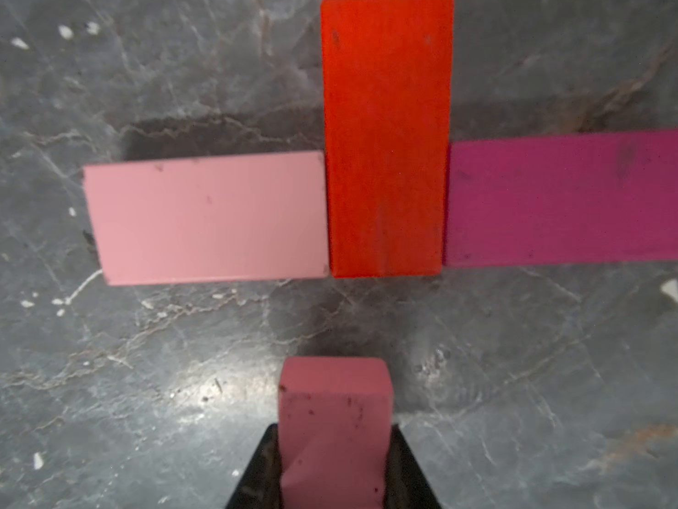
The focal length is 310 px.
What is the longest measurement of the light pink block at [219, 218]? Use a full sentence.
Based on the photo, the length of the light pink block at [219, 218] is estimated at 2.3 inches.
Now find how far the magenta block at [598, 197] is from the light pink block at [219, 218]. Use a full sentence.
The estimated distance from the magenta block at [598, 197] to the light pink block at [219, 218] is 3.6 inches.
